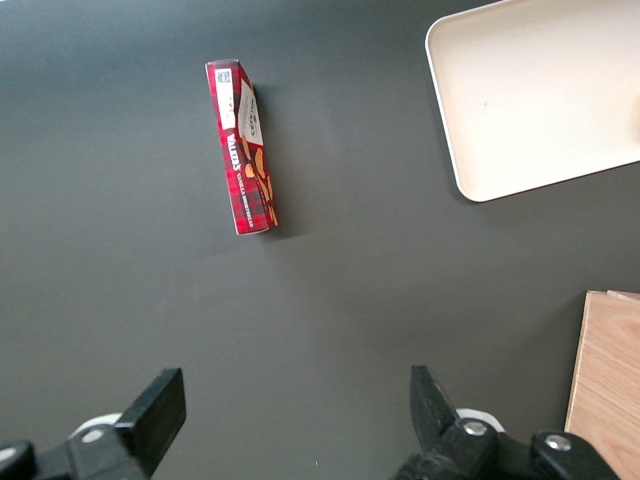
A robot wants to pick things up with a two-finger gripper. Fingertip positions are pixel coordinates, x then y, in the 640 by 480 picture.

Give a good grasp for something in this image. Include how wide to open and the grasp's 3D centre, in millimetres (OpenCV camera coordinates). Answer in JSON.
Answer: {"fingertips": [[213, 180], [274, 168]], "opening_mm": 81, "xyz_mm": [-102, -91, 502]}

